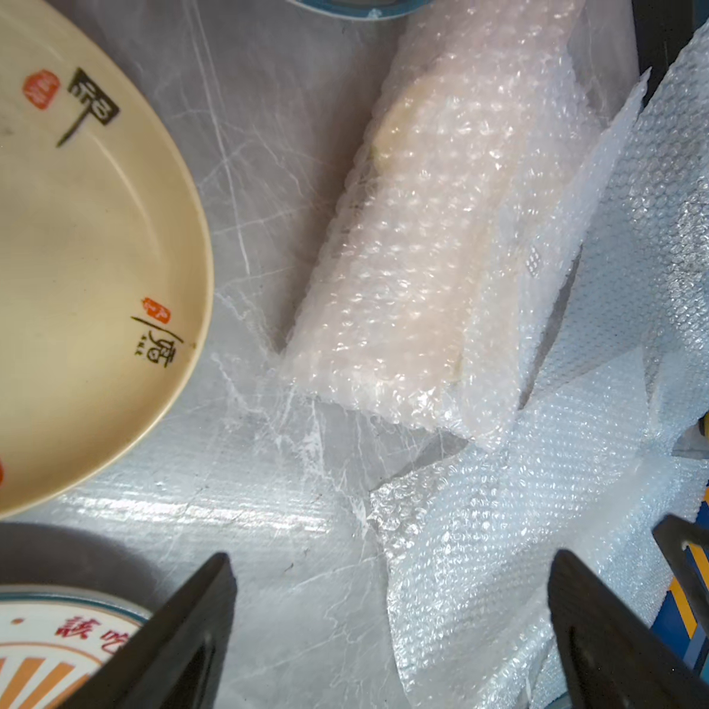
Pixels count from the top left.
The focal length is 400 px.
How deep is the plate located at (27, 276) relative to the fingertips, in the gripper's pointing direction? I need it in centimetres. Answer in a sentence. The plate located at (27, 276) lies ahead of the gripper tips, along the gripper axis, by 6.3 cm.
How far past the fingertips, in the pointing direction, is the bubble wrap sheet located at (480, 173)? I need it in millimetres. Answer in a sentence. The along-axis distance from the fingertips to the bubble wrap sheet located at (480, 173) works out to 128 mm.
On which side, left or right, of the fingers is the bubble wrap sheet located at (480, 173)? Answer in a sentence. To grasp the bubble wrap sheet located at (480, 173), the jaws have to slide right.
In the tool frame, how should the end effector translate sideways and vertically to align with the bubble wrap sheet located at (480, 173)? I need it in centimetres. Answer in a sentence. To center the bubble wrap sheet located at (480, 173) on the tool axis, the gripper moves 3.8 cm to the right and 7.3 cm up.
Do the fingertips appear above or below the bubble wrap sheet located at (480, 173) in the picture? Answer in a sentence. In the picture, the fingertips are below the bubble wrap sheet located at (480, 173).
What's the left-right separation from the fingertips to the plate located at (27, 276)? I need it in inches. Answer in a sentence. To line the gripper up with the plate located at (27, 276), it needs to move 4.7 in to the left.
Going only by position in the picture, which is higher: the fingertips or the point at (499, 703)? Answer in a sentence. In the picture, the fingertips appear higher than the point at (499, 703).
